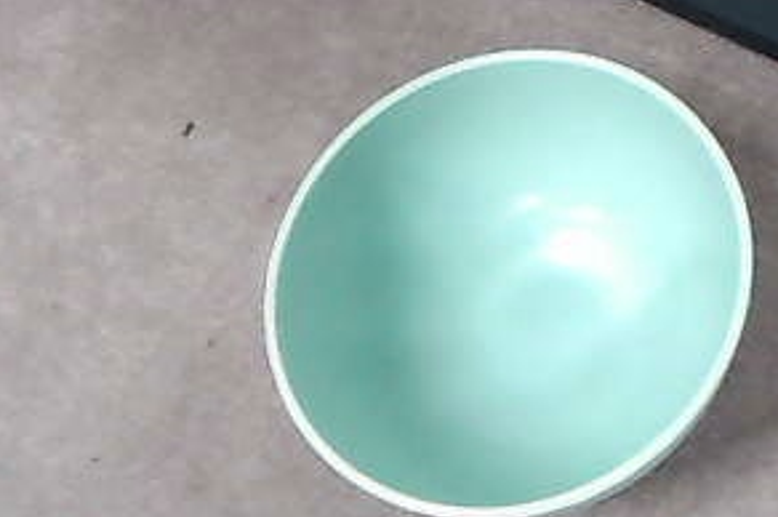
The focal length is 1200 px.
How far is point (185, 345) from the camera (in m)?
0.373
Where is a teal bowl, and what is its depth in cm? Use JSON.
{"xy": [510, 281], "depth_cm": 33.1}
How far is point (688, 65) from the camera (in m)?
0.350
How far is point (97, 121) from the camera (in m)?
0.409
